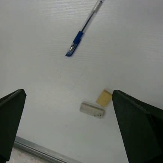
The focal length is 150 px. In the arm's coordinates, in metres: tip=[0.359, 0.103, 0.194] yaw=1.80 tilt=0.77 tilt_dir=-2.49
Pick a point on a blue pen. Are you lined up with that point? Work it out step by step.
Blue pen: at (84, 26)
Spot straight below the gripper: (101, 68)
Gap right in the picture ≈ -0.038 m
Gap up in the picture ≈ 0.090 m
Picture right, in the arm's axes = (cos(yaw), sin(yaw)) = (cos(1.80), sin(1.80)) = (-0.227, 0.974)
Picture up, in the arm's axes = (-sin(yaw), cos(yaw)) = (-0.974, -0.227)
Move = gap right × picture right + gap up × picture up = -0.038 × (-0.227, 0.974) + 0.090 × (-0.974, -0.227) = (-0.079, -0.057) m
Goal = tip + move = (0.359, 0.103) + (-0.079, -0.057) = (0.280, 0.046) m
Distance to move = √((-0.079)² + (-0.057)²) = 0.097 m
Lined up (within 0.02 m)? 0.097 ≥ 0.02, so no
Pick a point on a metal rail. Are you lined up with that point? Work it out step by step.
Metal rail: at (39, 151)
Spot straight below the gripper: (101, 68)
Gap right in the picture ≈ -0.177 m
Gap up in the picture ≈ -0.258 m
Picture right, in the arm's axes = (cos(yaw), sin(yaw)) = (cos(1.80), sin(1.80)) = (-0.227, 0.974)
Picture up, in the arm's axes = (-sin(yaw), cos(yaw)) = (-0.974, -0.227)
Move = gap right × picture right + gap up × picture up = -0.177 × (-0.227, 0.974) + (-0.258) × (-0.974, -0.227) = (0.291, -0.114) m
Goal = tip + move = (0.359, 0.103) + (0.291, -0.114) = (0.650, -0.011) m
Distance to move = √(0.291² + (-0.114)²) = 0.313 m
Lined up (within 0.02 m)? 0.313 ≥ 0.02, so no
